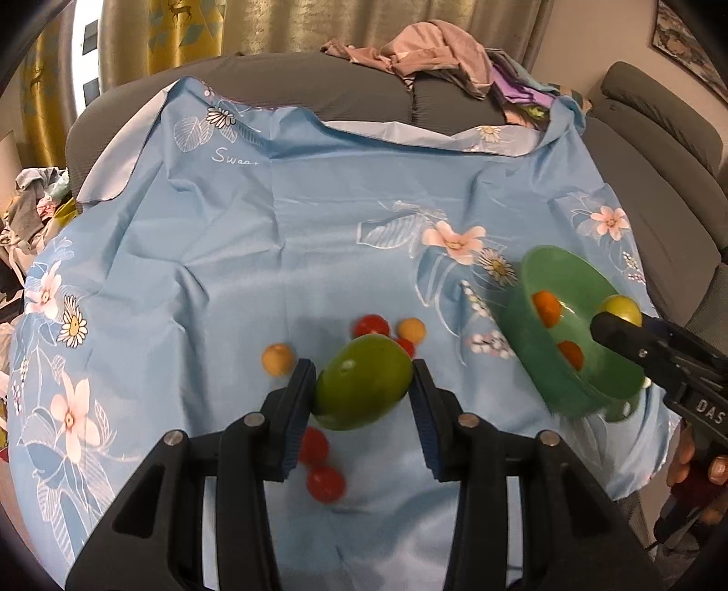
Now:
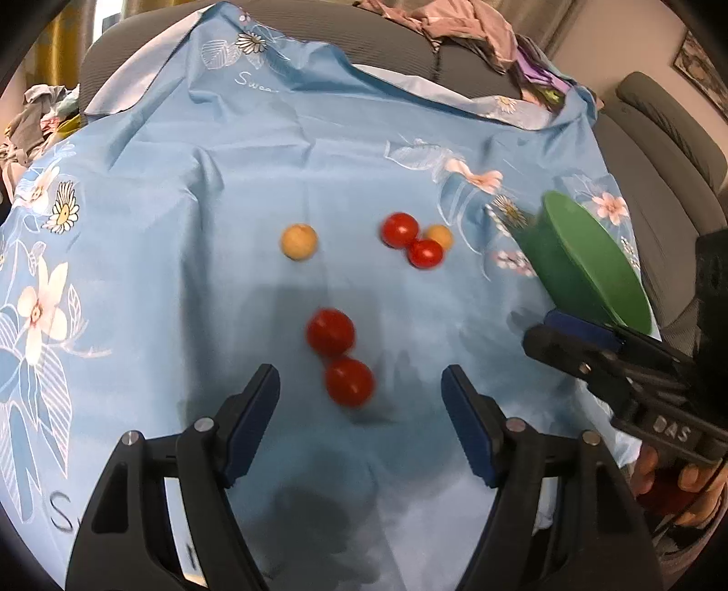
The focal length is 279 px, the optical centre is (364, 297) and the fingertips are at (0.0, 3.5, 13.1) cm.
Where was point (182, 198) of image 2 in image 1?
[171, 329]
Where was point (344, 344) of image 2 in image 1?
[320, 456]
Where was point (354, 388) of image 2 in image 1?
[329, 491]
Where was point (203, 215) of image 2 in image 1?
[193, 338]
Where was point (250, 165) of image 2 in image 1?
[230, 274]
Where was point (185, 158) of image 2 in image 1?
[168, 284]
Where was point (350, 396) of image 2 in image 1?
[326, 496]
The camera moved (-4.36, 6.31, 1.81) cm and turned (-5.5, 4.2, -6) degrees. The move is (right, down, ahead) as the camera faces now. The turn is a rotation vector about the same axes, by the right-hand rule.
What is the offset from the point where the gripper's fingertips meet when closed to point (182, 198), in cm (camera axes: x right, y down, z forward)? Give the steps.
Same point in image 1: (171, 329)
Lens distortion: too large to triangulate
Estimated depth ~ 16.2 cm
Right of the camera ~ -13.2 cm
Down from the camera ~ -7.2 cm
Offset = (right, down, depth) - fingertips = (-13.2, -7.2, 16.2) - (0.0, 3.5, 13.1) = (-13.2, -10.7, 3.1) cm
Between the fingers? no
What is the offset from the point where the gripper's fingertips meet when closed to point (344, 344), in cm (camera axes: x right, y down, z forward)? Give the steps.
Same point in image 1: (320, 456)
Lens distortion: too large to triangulate
Estimated depth ~ 15.8 cm
Right of the camera = (x - centre x) * depth / focal length = (344 - 364) * 15.8 / 279 = -1.1 cm
Down from the camera = (y - centre y) * depth / focal length = (344 - 297) * 15.8 / 279 = 2.7 cm
Offset = (right, down, depth) - fingertips = (-1.1, 2.7, 15.8) - (0.0, 3.5, 13.1) = (-1.1, -0.8, 2.7) cm
Between the fingers? no
